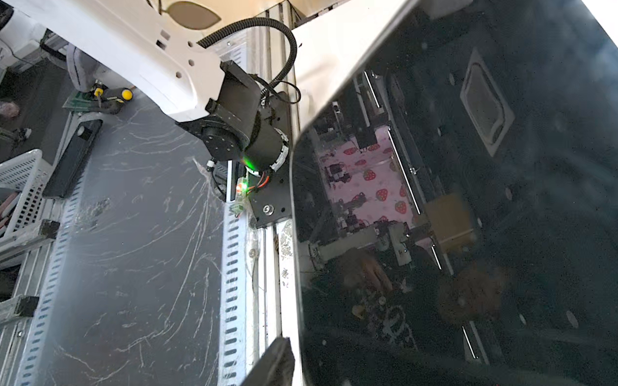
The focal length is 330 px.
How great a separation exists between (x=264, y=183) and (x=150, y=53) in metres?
0.207

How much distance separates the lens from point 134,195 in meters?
0.635

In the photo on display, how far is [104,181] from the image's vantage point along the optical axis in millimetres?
699

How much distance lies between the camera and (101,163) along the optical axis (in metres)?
0.727

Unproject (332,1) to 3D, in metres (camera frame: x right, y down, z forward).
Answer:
(0.049, -0.352, 0.624)

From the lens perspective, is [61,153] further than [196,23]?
Yes

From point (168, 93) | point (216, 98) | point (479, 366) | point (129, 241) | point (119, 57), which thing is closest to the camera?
point (479, 366)

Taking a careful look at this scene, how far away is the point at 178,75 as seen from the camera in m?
0.332

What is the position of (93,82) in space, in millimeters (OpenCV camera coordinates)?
(-456, -230, 808)

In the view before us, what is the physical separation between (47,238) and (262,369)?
2.515 feet

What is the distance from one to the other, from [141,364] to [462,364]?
0.511 metres

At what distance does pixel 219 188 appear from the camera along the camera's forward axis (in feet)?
1.742

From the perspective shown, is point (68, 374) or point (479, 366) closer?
point (479, 366)

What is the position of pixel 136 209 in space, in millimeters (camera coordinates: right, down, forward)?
(-277, 23, 619)

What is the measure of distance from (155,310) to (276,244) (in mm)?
197

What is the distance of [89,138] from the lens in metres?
0.778

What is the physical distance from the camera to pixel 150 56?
30.8cm

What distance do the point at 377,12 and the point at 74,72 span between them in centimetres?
65.1

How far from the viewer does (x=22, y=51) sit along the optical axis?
3.649 feet

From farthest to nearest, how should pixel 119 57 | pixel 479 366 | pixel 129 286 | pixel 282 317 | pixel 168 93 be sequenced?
pixel 129 286, pixel 282 317, pixel 168 93, pixel 119 57, pixel 479 366

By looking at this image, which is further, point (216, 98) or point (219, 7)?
point (219, 7)

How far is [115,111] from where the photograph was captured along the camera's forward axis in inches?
30.31

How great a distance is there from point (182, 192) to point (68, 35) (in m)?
0.309
